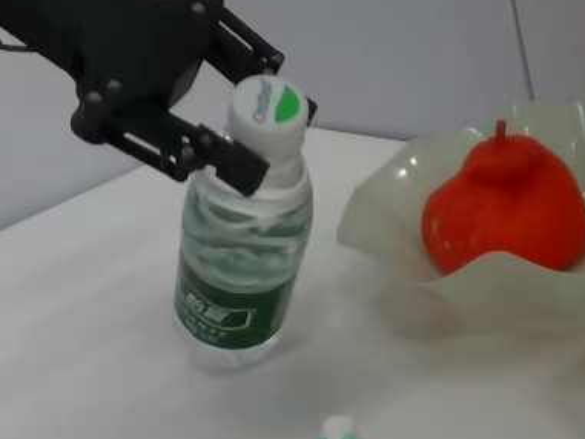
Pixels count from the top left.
The segment joining the red-orange fruit at pixel x=501, y=200 and the point at x=8, y=212 has a length of 21.6 in.
The direct distance between the point at x=114, y=293 and the point at x=251, y=161 works out to 11.8 in.
The distance separating the point at x=89, y=198 and the point at x=459, y=421 is roughly 21.9 in.
In this photo, of the point at x=114, y=293 and the red-orange fruit at pixel x=501, y=200, the one closer to the camera is the red-orange fruit at pixel x=501, y=200.
Of the point at x=251, y=161 and the point at x=8, y=232, the more distant from the viewpoint is the point at x=8, y=232.
The point at x=8, y=212 is at a depth of 34.6 in.
